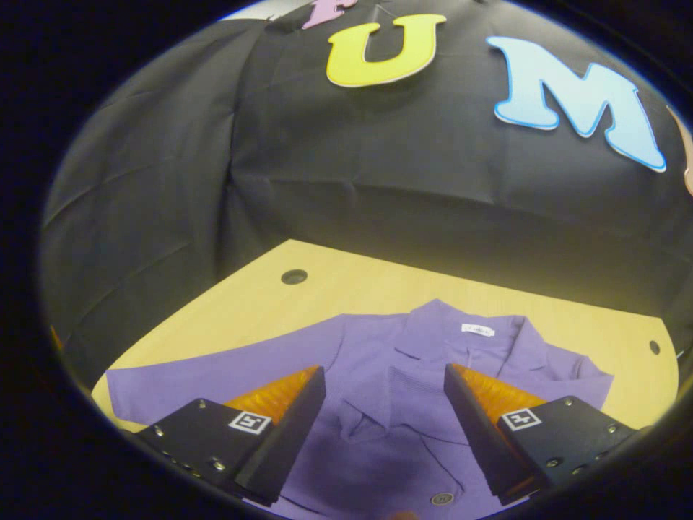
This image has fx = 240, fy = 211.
**Find the depth of the collar at (464,339). (Unit: centimetres) Leave out the unit.**
28.0

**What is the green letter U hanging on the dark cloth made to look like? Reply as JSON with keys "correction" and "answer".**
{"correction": "The letter U is yellow, not green.", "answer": "It is a chunky cut-out letter with rounded, flared ends."}

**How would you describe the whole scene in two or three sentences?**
A purple collared garment lies spread out on a pale wooden table, with two black gripper fingers bearing square markers reaching in above it. Behind the table hangs a dark, creased cloth decorated with large colourful cut-out letters. The view is rounded and dark at the edges, as if seen through a fisheye lens.

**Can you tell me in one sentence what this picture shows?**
A two-fingered gripper is held over a purple jacket-like garment spread on a light wooden table, with a black cloth backdrop behind it.

**dist the spot at pixel (538,351) to the collar at (464,339) in centimetres? Leave out the unit.**
11.5

**What's the z-distance of the spot at pixel (357,384) from the camera in centimetres? Leave out the unit.**
22.1

